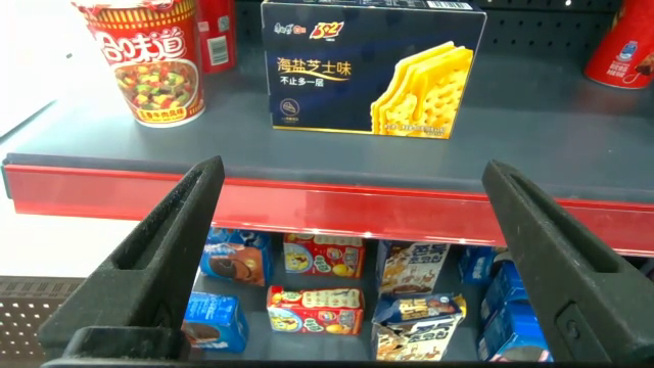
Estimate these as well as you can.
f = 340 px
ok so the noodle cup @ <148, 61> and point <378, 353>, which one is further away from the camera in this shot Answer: point <378, 353>
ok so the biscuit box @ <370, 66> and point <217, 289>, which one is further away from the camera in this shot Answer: point <217, 289>
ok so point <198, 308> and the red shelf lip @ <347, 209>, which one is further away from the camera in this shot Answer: point <198, 308>
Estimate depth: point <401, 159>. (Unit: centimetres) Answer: 25.3 centimetres
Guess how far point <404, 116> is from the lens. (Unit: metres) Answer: 0.266 metres
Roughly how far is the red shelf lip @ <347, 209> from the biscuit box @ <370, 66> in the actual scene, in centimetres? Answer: 10.6 centimetres
